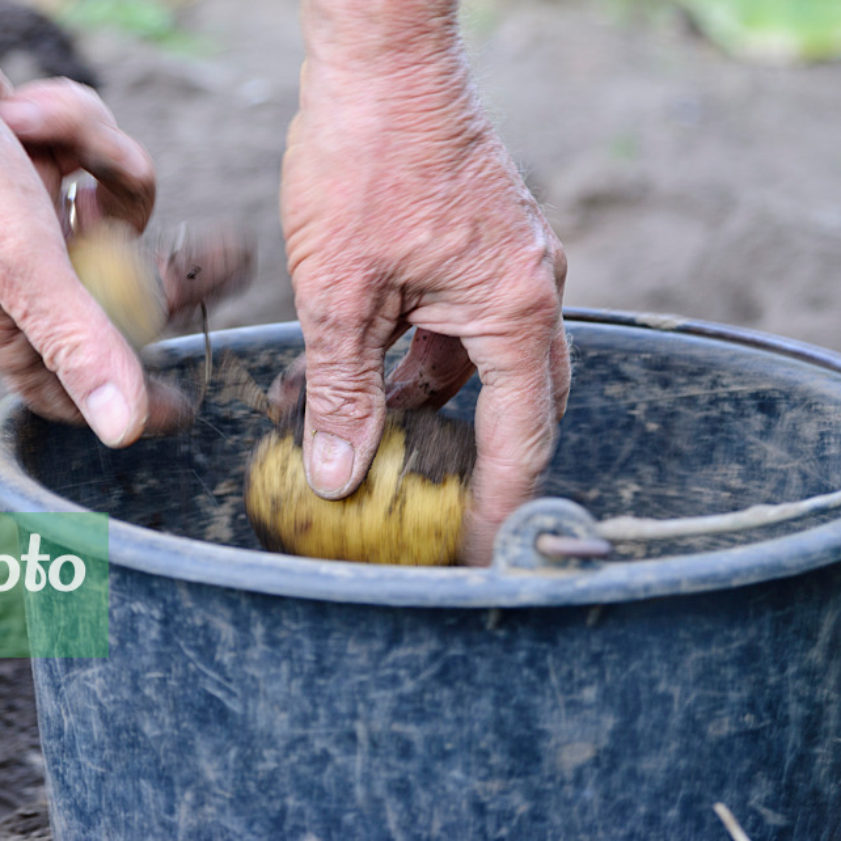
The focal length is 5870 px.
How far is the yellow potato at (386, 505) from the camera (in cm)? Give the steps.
Edges: (246, 487), (469, 487)
Actual size ≈ 7.0 cm
Apparent size = 469 - 246 = 223 px
Distance = focal length * actual size / apparent size = 5870 * 7.0 / 223 = 184.3 cm
